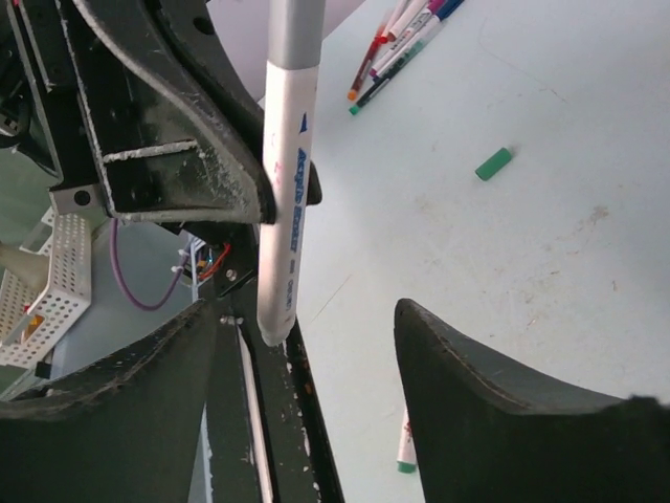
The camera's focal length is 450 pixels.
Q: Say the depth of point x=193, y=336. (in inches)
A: 4.6 inches
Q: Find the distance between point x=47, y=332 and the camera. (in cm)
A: 76.9 centimetres
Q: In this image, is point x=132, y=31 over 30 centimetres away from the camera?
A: no
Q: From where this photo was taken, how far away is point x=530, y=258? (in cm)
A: 34.6 centimetres
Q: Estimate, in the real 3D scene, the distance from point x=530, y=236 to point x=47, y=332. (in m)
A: 0.797 metres
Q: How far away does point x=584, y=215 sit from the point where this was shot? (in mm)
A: 335 millimetres
